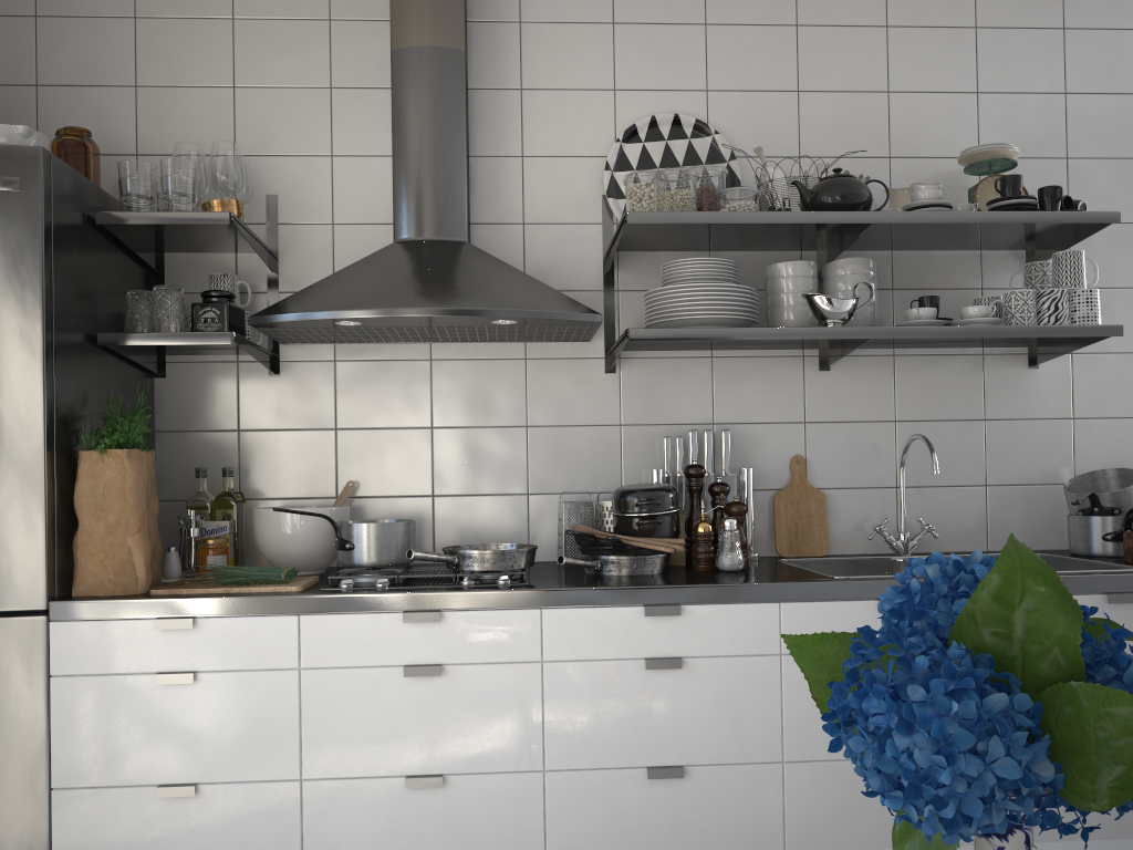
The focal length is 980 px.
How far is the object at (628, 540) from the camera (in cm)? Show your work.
Edges: (574, 531), (684, 546)
Real size ≈ 26.9 cm
Size in the image = √((684 − 574)² + (546 − 531)²) = 111 px
Depth = focal length × real size / size in the image = 980 × 26.9 / 111 = 237.5 cm
